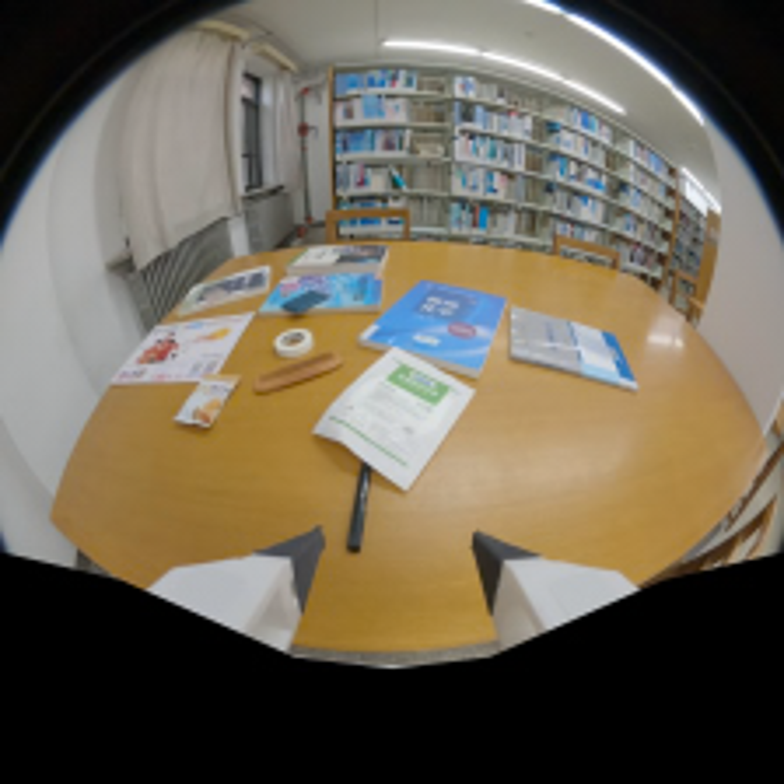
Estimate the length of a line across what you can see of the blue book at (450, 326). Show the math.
Actual size ~ 19.2 cm
Endpoints: (391, 309), (492, 339)
Size in the image = sqrt((492 - 391)**2 + (339 - 309)**2) = 105 px
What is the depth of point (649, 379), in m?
0.44
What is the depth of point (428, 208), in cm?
232.7
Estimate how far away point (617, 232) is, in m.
2.25
